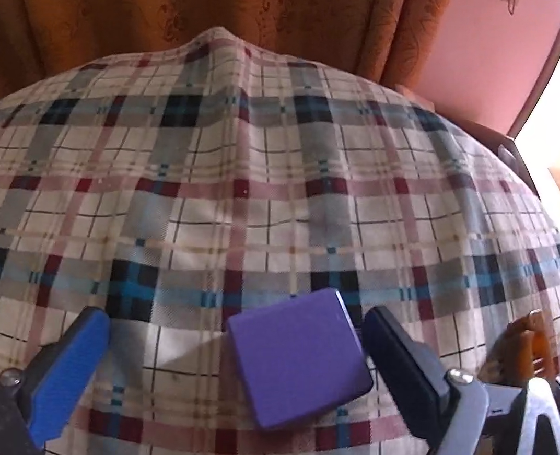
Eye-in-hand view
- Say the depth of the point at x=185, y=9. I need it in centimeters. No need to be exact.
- It's about 36 centimeters away.
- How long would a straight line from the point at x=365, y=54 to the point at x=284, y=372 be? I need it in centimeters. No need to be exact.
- I'd say 44 centimeters.
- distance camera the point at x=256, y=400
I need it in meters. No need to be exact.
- Maybe 0.08 meters.
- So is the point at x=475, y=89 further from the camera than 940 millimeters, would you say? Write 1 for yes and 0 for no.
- 0
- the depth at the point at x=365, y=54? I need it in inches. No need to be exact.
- 16 inches, roughly.
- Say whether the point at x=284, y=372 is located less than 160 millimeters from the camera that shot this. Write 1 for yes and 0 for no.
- 1
